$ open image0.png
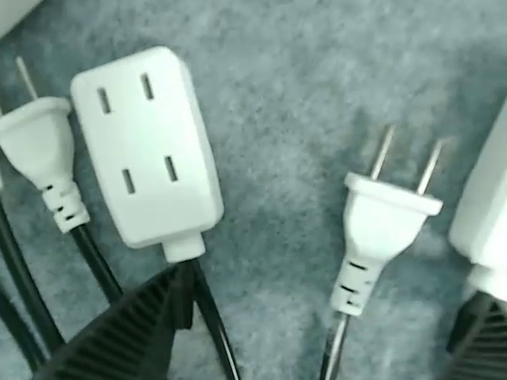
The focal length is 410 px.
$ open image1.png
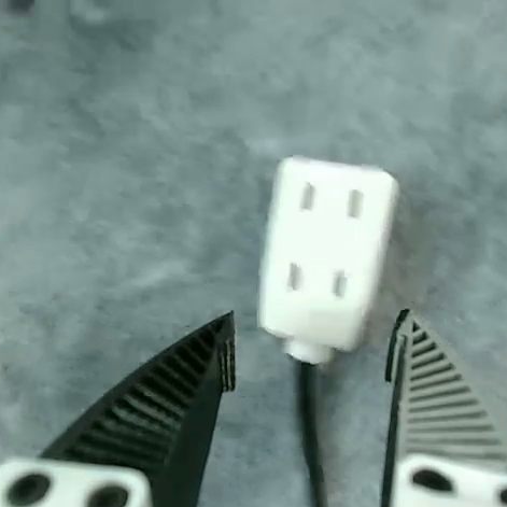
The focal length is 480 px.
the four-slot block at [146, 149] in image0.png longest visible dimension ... 57 millimetres
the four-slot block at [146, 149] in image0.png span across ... 31 millimetres
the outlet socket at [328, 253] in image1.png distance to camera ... 125 millimetres
